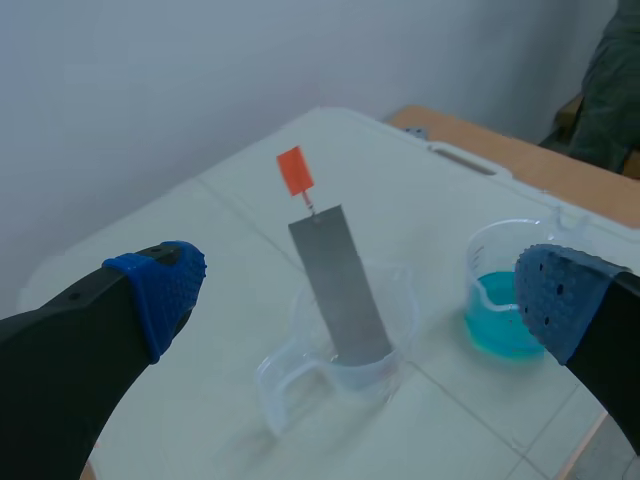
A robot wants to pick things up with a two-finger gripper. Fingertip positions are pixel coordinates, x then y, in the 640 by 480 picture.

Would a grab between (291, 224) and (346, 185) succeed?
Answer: No

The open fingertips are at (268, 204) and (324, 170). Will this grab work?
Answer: Yes

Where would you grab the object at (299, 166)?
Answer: [[275, 198], [322, 180]]

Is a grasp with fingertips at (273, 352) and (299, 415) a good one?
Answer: Yes

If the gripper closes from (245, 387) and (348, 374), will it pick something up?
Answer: Yes

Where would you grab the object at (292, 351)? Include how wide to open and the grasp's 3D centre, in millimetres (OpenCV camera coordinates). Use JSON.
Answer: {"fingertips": [[257, 352], [327, 412]], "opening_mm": 79, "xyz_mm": [-26, 103, 305]}

